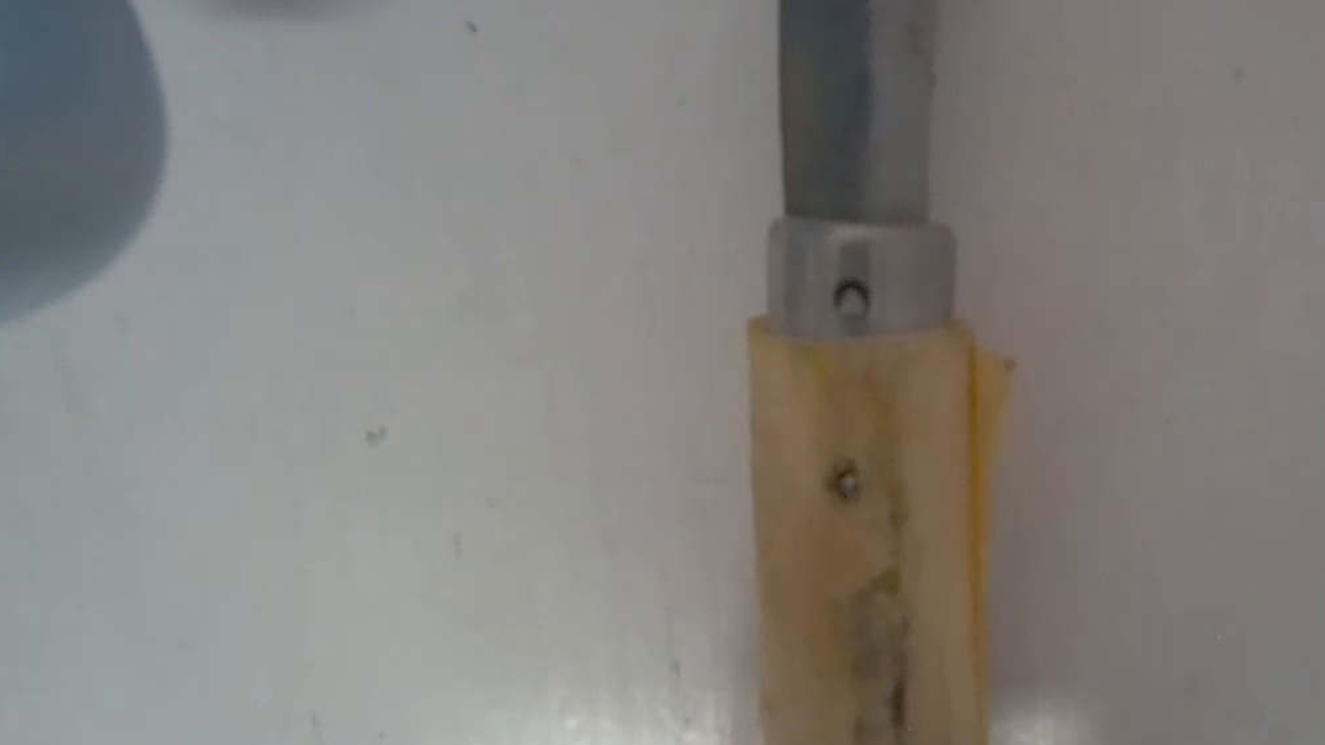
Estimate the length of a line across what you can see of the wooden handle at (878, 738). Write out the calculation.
Actual span ≈ 2.2 cm
Opposite edges: (765, 738), (986, 738)
Apparent span = 986 − 765 = 221 px
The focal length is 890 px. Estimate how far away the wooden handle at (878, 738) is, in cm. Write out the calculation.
Depth = focal length × actual span ÷ apparent span = 890 × 2.2 ÷ 221 = 8.9 cm
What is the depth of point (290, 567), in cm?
10.4
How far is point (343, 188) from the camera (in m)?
0.092
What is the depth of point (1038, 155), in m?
0.087
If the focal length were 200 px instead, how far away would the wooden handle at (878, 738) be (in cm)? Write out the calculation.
Depth = focal length × actual span ÷ apparent span = 200 × 2.2 ÷ 221 = 2.0 cm
